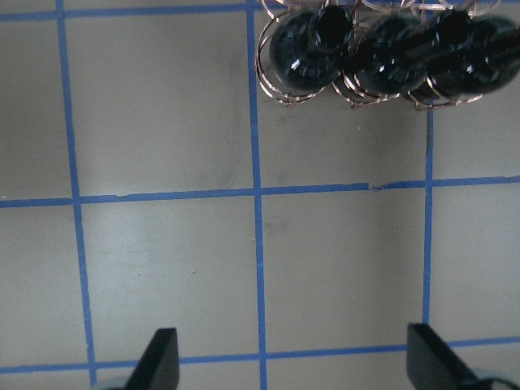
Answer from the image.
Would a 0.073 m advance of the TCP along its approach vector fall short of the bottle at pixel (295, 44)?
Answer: Yes
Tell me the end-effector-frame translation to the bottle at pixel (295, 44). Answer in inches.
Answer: Right by 0.6 in, then up by 6.7 in, then forward by 6.9 in
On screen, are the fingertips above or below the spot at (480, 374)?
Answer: Above
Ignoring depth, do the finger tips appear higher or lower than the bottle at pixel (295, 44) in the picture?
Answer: Lower
